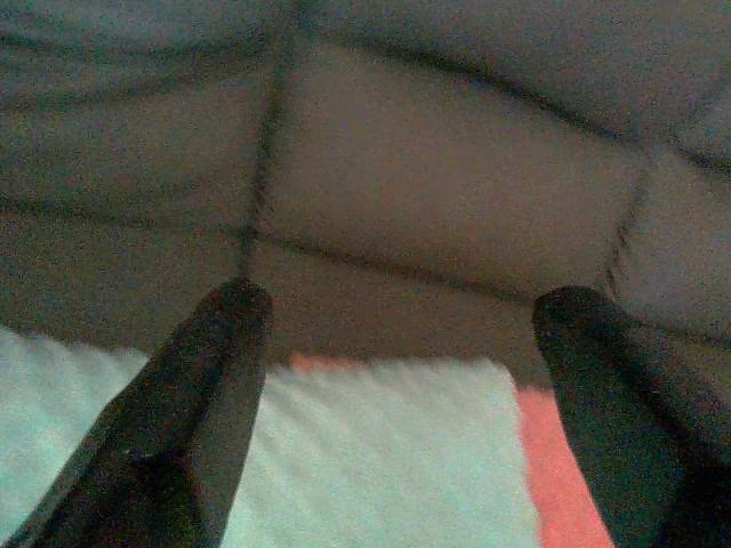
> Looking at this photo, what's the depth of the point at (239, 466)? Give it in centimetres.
The depth is 7.8 cm.
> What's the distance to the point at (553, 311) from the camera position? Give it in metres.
It's about 0.093 m away.
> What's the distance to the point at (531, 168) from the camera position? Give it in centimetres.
57.4 cm or so.
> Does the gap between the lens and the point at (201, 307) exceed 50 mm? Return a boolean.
True
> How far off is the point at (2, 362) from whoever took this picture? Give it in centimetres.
Roughly 24.0 cm.
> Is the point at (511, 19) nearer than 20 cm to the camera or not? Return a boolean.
False
